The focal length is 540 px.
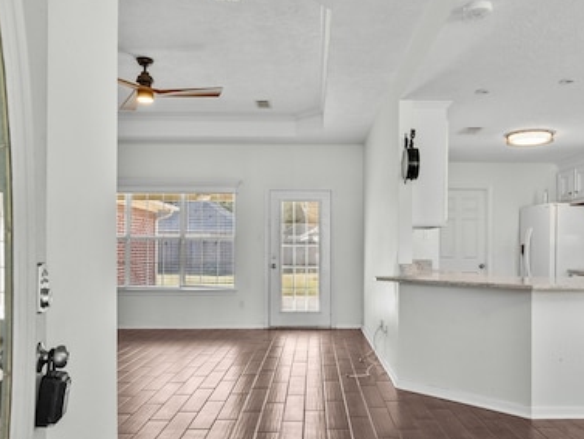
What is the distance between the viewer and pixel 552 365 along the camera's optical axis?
343 cm

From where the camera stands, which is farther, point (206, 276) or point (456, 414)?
point (206, 276)

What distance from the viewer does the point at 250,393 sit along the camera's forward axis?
4.05m

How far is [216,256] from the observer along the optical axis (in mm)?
7555

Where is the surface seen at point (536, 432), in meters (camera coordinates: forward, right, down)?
(3.11, 1.49, 1.29)

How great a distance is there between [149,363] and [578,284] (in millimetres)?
3860

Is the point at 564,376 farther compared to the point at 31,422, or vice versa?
the point at 564,376

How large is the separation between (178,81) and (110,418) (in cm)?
453

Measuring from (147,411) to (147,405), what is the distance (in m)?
0.16

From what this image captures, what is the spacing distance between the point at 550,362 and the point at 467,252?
4352 mm

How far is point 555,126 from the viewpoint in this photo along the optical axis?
5.40 m

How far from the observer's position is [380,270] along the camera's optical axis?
5563 millimetres

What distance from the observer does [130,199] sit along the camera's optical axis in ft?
25.0

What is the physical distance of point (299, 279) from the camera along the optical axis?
24.5 ft

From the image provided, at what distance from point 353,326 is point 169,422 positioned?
4.35m

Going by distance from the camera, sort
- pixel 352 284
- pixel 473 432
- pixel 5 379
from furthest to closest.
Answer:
pixel 352 284
pixel 473 432
pixel 5 379

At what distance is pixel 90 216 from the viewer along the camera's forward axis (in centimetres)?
174

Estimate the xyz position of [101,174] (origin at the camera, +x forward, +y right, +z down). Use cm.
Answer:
(184, -63, -14)

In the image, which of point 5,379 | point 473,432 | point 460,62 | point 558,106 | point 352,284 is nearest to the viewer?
point 5,379

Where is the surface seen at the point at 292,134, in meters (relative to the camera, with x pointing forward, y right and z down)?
(7.23, 0.01, -1.12)

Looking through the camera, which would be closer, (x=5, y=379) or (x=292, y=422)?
(x=5, y=379)

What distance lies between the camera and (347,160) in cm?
758

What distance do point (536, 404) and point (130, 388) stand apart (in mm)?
3024
